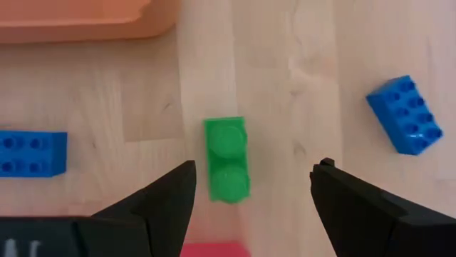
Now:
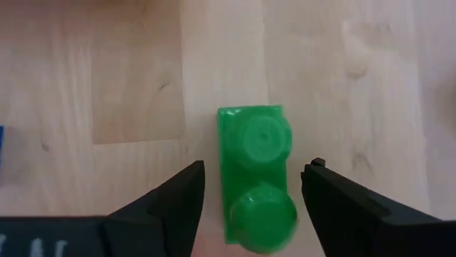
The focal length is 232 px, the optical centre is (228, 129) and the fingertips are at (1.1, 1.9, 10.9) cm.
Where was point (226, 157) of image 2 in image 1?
[209, 150]
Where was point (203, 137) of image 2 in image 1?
[195, 137]
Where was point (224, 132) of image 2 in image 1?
[208, 135]
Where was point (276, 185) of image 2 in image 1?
[238, 166]
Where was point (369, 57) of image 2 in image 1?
[306, 81]
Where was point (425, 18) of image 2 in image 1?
[345, 53]
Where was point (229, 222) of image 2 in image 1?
[212, 187]
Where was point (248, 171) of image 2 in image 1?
[222, 157]
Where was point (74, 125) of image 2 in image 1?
[112, 130]
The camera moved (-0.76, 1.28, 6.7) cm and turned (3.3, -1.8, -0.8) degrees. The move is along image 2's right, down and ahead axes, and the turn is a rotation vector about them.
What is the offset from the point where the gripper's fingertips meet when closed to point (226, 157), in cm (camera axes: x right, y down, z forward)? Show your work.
Match in image 1: (209, 150)
Lens distortion: small
Without the rotation = (209, 150) rotated by (-3.3, 1.8, 0.8) degrees = (216, 163)
Shift in x = 216 − 226 = -10 px
Pixels from centre = 216 − 228 = -12 px
Depth = (focal length × move right − pixels from centre × move ahead) / shift = (232 × (-0.76) − (-12) × 6.7) / (-10) = (-176.32 − (-80.4)) / (-10) = -95.92 / (-10) = 9.6 cm
Right of the camera = (x − centre x) × depth / focal length = (226 − 228) × 9.6 / 232 = -0.1 cm
Down from the camera = (y − centre y) × depth / focal length = (157 − 129) × 9.6 / 232 = 1.2 cm
From the fingertips = (right, down, depth) − fingertips = (-0.1, 1.2, 9.6) − (1.1, 1.9, 10.9) = (-1.2, -0.7, -1.3) cm
Would closing now pinch that exact spot? maybe
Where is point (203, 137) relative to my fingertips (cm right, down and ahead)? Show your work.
Match in image 1: (195, 137)
Lens distortion: small
Without the rotation = (195, 137) rotated by (-3.3, 1.8, 0.8) degrees = (202, 150)
Shift in y = 150 − 137 = 13 px
Pixels from centre = 150 − 129 = 21 px
Depth = (focal length × move down − pixels from centre × move ahead) / shift = (232 × 1.28 − 21 × 6.7) / 13 = (296.96 − 140.7) / 13 = 156.26 / 13 = 12.0 cm
Right of the camera = (x − centre x) × depth / focal length = (203 − 228) × 12.0 / 232 = -1.3 cm
Down from the camera = (y − centre y) × depth / focal length = (137 − 129) × 12.0 / 232 = 0.4 cm
From the fingertips = (right, down, depth) − fingertips = (-1.3, 0.4, 12.0) − (1.1, 1.9, 10.9) = (-2.4, -1.5, 1.1) cm
Would closing now pinch that exact spot? no
